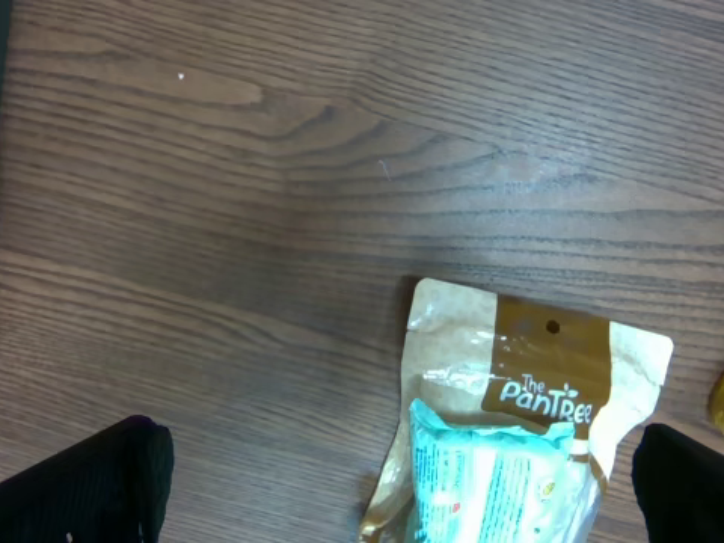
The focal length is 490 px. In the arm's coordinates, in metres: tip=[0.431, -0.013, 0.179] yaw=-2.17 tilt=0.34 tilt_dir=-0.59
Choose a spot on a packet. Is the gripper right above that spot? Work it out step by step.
Packet: at (513, 362)
Going straight down, the gripper lands at: (396, 293)
Gap right in the picture ~ 0.059 m
Gap up in the picture ~ -0.028 m
Picture right, in the arm's axes = (cos(yaw), sin(yaw)) = (cos(-2.17), sin(-2.17)) = (-0.564, -0.826)
Picture up, in the arm's axes = (-sin(yaw), cos(yaw)) = (0.826, -0.564)
Move = gap right * picture right + gap up * picture up = 0.059 * (-0.564, -0.826) + (-0.028) * (0.826, -0.564) = (-0.056, -0.033) m
New position = tip + move = (0.431, -0.013) + (-0.056, -0.033) = (0.375, -0.046) m
Length of the move = sqrt((-0.056)**2 + (-0.033)**2) = 0.065 m
Lined up (within 0.02 m)? 0.065 >= 0.02, so no
